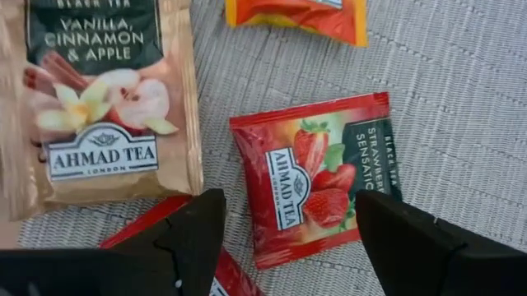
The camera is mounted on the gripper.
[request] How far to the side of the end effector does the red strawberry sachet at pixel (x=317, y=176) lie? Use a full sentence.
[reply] The left-right offset of the red strawberry sachet at pixel (x=317, y=176) with respect to the end effector is 1 cm right.
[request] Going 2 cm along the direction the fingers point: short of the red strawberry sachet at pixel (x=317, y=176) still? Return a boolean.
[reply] false
